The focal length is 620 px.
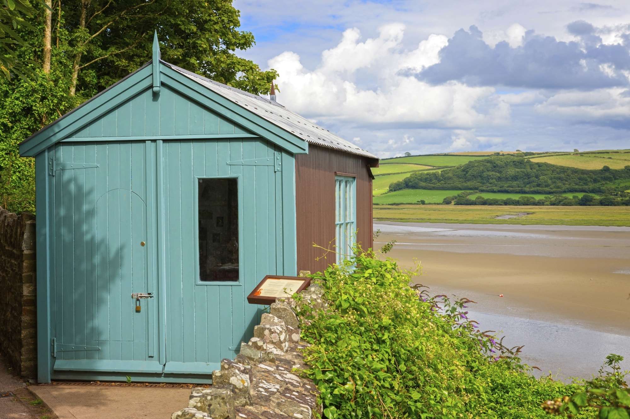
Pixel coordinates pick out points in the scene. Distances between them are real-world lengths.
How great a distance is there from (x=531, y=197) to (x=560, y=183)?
20.2 ft

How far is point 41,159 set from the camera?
8.29 m

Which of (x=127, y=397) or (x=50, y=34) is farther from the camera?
(x=50, y=34)

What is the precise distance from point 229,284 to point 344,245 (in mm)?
3391

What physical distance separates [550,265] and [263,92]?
13.2 metres

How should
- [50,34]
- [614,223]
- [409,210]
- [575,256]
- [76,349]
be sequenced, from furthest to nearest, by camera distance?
1. [409,210]
2. [614,223]
3. [575,256]
4. [50,34]
5. [76,349]

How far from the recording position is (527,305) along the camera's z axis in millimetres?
16703

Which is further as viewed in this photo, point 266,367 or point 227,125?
point 227,125

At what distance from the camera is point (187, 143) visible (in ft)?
26.4

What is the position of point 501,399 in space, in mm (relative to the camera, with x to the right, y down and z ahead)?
(2492, 2542, 8320)

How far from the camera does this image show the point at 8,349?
9.42m

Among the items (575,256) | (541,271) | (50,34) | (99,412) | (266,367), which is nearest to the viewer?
(266,367)

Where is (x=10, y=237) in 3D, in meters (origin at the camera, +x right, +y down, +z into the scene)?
(-4.51, 0.42, 9.23)

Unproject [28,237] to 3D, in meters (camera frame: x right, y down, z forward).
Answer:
(-3.88, 0.38, 8.43)

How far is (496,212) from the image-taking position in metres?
63.2

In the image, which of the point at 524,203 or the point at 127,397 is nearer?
the point at 127,397

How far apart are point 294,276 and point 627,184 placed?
2946 inches

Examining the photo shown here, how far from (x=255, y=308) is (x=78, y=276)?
8.05 ft

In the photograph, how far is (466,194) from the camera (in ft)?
257

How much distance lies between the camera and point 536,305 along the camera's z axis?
1673 cm

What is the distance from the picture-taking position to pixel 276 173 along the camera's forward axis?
7.82 metres

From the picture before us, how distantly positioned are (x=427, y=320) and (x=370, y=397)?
297cm

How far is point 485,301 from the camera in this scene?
1734 cm
